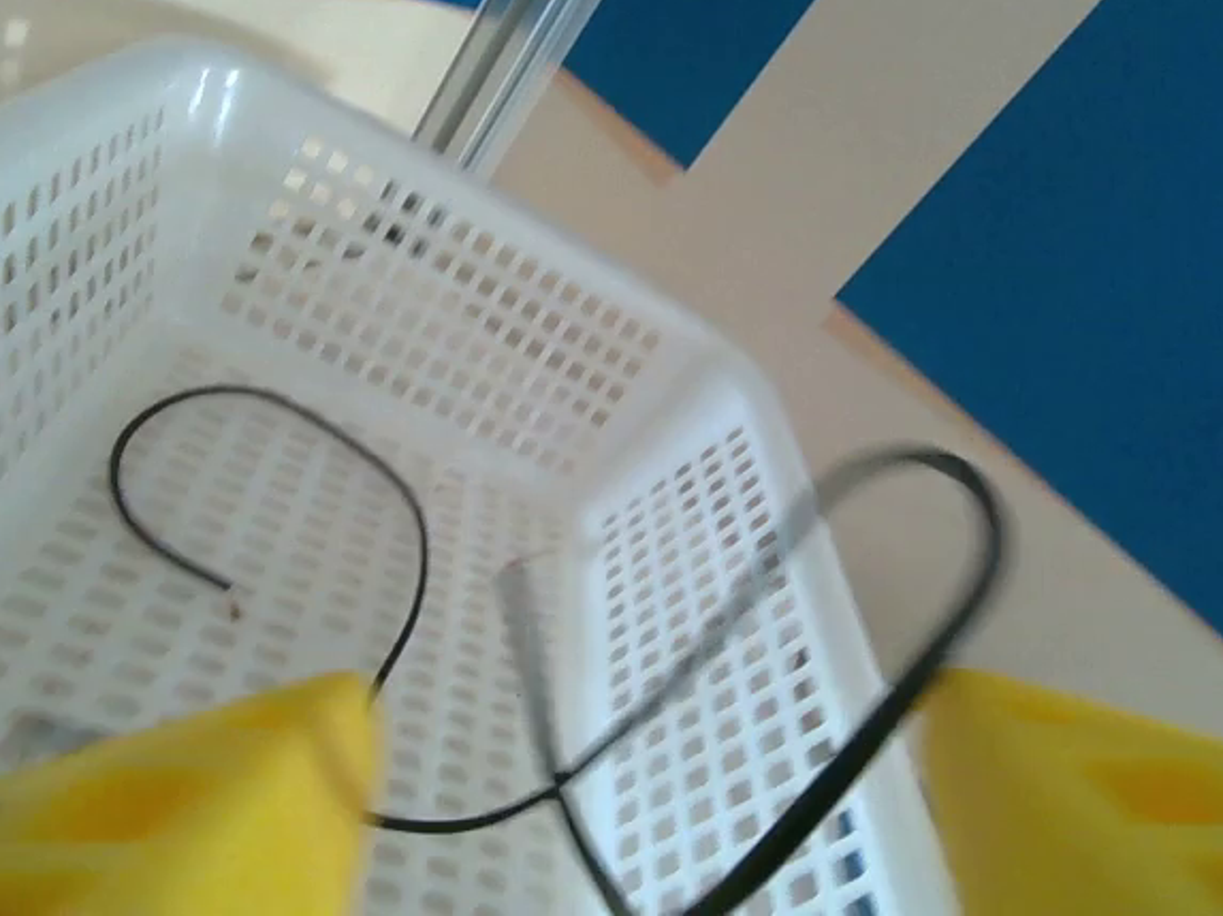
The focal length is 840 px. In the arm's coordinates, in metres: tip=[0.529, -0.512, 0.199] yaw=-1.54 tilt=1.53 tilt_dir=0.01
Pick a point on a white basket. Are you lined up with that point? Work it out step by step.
White basket: pixel (178, 220)
Going straight down, the gripper lands: below the image
Gap right in the image ~ -0.134 m
Gap up in the image ~ 0.227 m
Image right, in the arm's axes = (cos(yaw), sin(yaw)) = (cos(-1.54), sin(-1.54)) = (0.031, -1.000)
Image up, in the arm's axes = (-sin(yaw), cos(yaw)) = (1.000, 0.031)
Move = gap right * image right + gap up * image up = -0.134 * (0.031, -1.000) + 0.227 * (1.000, 0.031) = (0.223, 0.141) m
New position = tip + move = (0.529, -0.512) + (0.223, 0.141) = (0.752, -0.371) m
Length of the move = sqrt(0.223**2 + 0.141**2) = 0.264 m
Lined up (within 0.02 m)? 0.264 >= 0.02, so no
